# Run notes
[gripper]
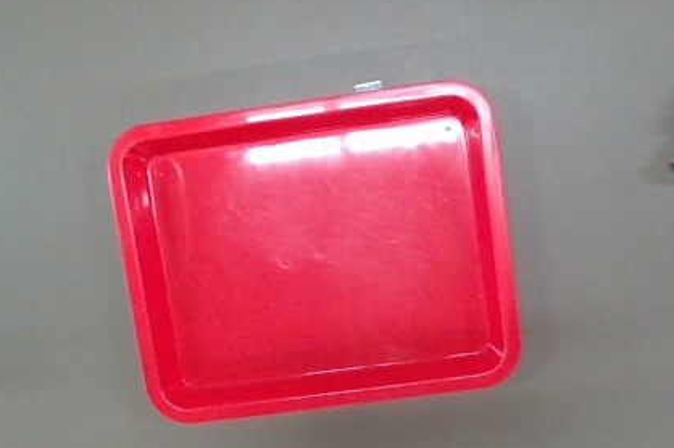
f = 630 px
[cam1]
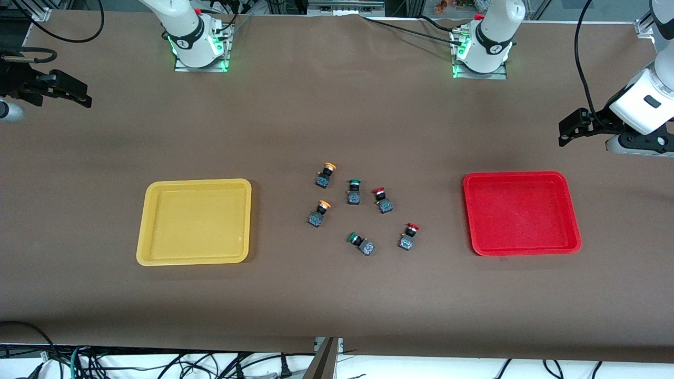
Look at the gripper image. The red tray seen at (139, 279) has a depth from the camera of 21.3 in.
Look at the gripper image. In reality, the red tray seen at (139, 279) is 13.0 in wide.
